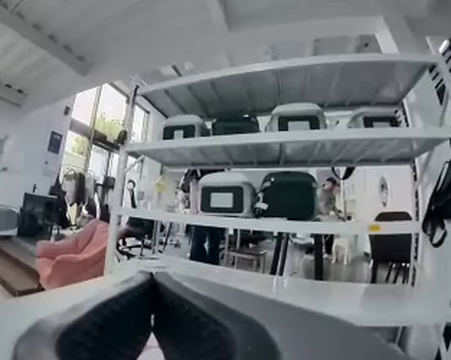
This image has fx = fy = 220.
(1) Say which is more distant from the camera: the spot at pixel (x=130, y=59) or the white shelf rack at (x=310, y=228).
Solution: spot at pixel (x=130, y=59)
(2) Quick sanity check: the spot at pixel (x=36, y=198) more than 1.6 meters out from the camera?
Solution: yes
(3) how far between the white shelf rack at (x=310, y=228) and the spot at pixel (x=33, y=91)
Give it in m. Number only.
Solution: 4.61
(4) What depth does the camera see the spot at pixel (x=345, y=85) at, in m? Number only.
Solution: 1.37
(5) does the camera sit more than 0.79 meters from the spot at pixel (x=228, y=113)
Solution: yes
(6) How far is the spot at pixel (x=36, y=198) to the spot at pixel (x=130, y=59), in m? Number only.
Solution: 3.19
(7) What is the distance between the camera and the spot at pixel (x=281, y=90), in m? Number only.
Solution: 1.46
